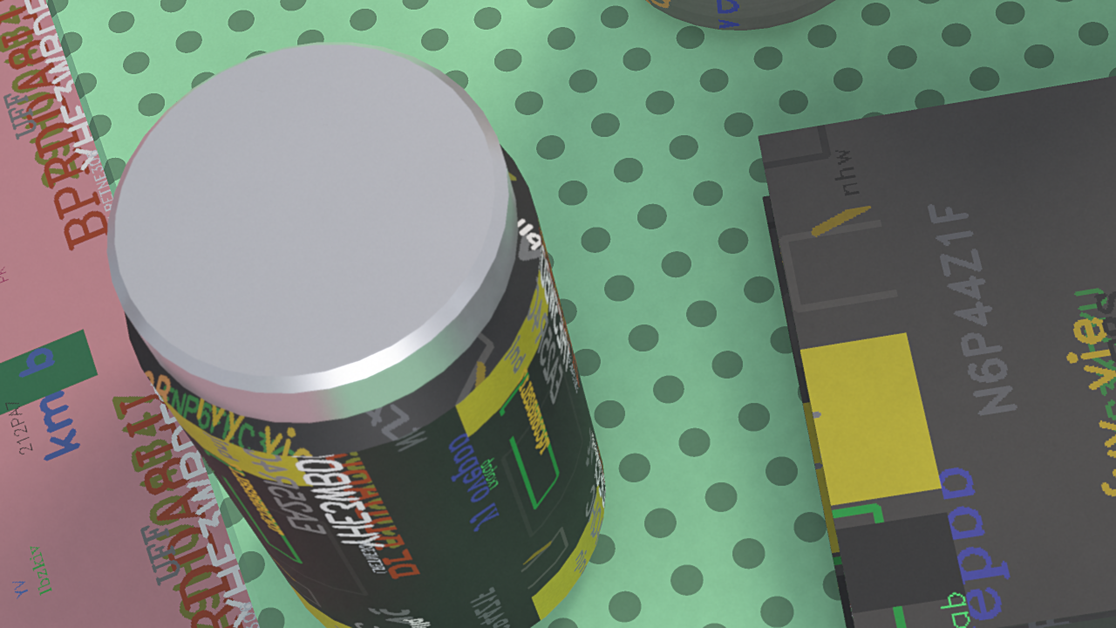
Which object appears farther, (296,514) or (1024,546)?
(1024,546)

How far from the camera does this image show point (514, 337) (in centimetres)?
33.8

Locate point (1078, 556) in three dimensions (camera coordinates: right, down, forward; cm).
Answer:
(10.3, 4.8, 39.5)

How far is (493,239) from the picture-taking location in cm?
32.6

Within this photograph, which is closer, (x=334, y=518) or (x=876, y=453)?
(x=334, y=518)

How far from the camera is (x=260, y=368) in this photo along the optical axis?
318mm

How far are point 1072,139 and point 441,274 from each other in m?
0.180

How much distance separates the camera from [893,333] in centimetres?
42.3

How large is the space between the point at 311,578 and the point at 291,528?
0.098 feet

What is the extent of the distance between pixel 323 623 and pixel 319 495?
8.8 cm

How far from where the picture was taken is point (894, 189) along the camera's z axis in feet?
1.443

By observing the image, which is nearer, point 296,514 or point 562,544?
point 296,514

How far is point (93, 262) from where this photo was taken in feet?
4.538

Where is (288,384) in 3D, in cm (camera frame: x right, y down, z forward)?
(-4.3, 1.1, 31.7)

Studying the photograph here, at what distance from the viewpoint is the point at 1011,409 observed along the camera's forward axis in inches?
16.20

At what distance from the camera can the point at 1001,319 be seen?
1.383ft

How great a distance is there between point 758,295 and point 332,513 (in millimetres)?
145

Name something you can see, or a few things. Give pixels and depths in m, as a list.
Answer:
- jar (364, 337): 0.319 m
